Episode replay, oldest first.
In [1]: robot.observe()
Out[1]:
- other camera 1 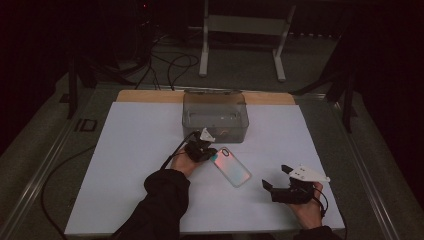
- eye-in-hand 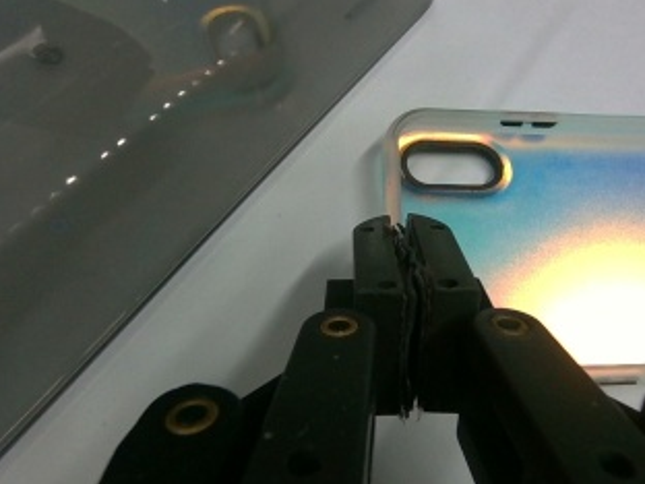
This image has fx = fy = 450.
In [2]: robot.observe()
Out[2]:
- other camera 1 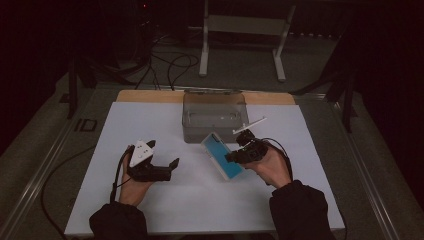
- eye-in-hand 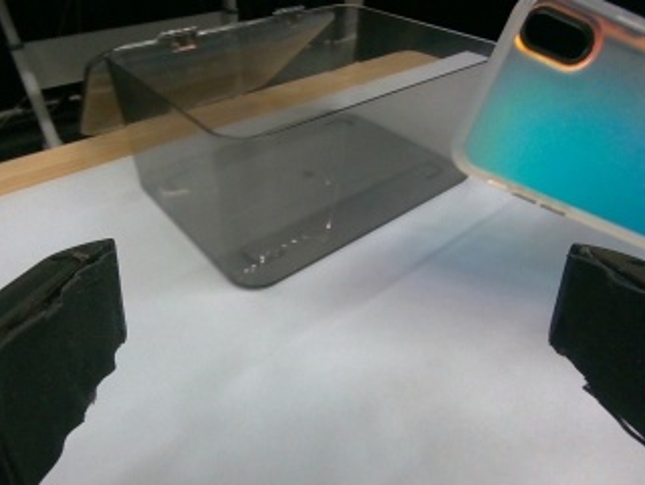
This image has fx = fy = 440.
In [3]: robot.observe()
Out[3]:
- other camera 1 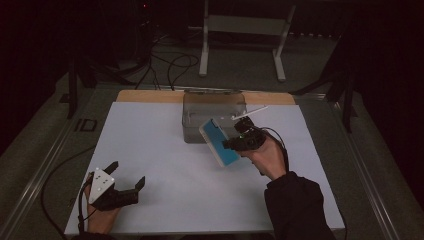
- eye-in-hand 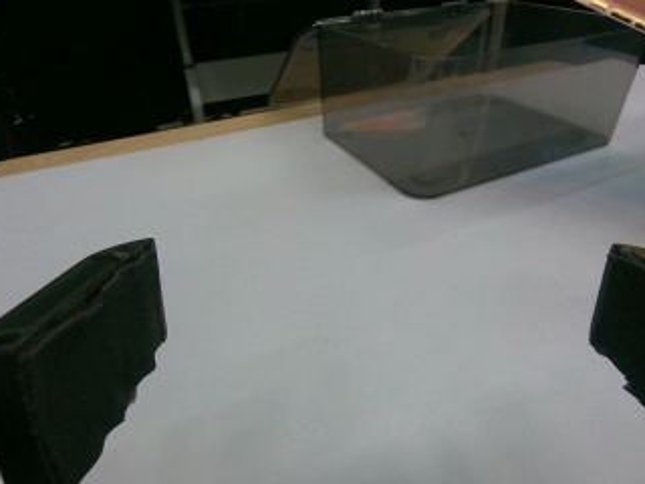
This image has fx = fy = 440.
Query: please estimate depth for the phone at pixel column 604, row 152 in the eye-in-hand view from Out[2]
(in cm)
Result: Approximately 18.5 cm.
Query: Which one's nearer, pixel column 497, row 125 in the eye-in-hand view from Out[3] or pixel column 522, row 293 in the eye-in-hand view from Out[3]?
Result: Pixel column 522, row 293 in the eye-in-hand view from Out[3].
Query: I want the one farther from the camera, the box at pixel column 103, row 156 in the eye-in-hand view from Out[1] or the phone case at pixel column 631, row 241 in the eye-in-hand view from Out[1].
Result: The box.
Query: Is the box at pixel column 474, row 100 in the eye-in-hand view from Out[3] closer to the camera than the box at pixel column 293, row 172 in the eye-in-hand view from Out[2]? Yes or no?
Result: No.
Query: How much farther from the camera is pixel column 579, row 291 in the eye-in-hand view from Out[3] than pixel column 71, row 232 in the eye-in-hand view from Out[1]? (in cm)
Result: 11.3 cm.
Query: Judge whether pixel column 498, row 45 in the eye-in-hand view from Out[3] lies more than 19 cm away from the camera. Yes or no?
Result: Yes.
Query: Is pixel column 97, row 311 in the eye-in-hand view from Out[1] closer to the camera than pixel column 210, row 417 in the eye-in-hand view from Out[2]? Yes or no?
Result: Yes.
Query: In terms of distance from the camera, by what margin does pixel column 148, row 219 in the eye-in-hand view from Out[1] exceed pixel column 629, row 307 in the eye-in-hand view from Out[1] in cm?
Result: Approximately 2.8 cm.
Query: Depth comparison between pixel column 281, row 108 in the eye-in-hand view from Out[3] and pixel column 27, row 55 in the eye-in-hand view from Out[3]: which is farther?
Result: Pixel column 27, row 55 in the eye-in-hand view from Out[3].
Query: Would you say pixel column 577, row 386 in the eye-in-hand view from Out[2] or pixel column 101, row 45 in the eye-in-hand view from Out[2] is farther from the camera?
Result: Pixel column 101, row 45 in the eye-in-hand view from Out[2].
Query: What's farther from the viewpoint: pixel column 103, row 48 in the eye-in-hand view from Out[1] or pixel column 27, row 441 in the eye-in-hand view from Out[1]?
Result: Pixel column 103, row 48 in the eye-in-hand view from Out[1].
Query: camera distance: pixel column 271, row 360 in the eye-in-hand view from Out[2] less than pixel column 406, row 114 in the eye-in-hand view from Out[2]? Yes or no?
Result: Yes.
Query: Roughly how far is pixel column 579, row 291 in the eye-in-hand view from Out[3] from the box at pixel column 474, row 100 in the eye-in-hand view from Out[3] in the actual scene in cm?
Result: Approximately 13.7 cm.
